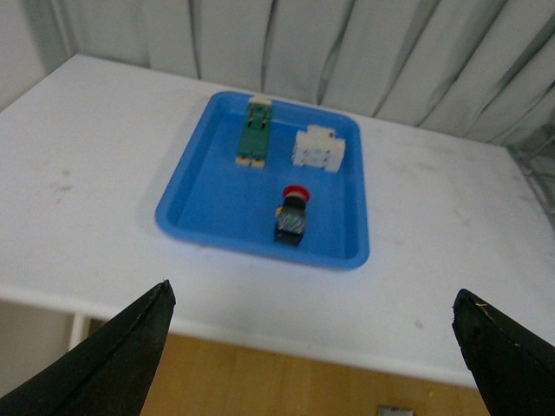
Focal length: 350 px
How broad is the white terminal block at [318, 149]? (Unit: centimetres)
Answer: 7.4 cm.
